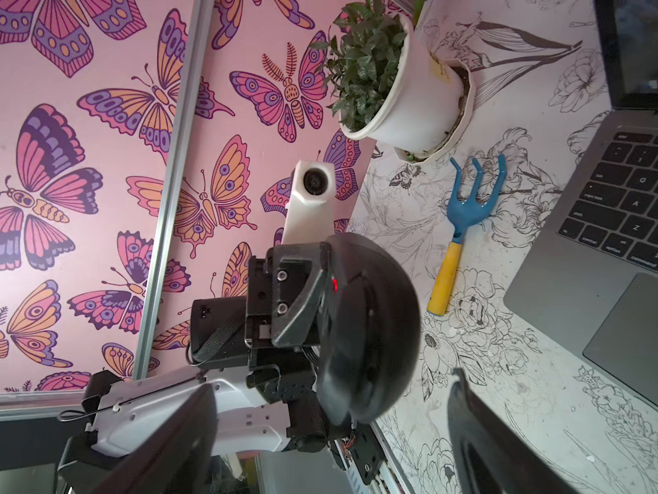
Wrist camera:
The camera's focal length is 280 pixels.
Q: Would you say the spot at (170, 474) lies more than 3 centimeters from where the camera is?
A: Yes.
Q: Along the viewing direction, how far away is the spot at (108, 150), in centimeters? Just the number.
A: 51
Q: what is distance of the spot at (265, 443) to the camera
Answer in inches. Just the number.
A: 17
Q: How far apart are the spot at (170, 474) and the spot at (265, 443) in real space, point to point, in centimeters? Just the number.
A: 43
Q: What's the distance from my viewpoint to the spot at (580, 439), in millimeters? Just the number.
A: 263
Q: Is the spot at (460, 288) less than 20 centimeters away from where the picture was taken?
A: No.
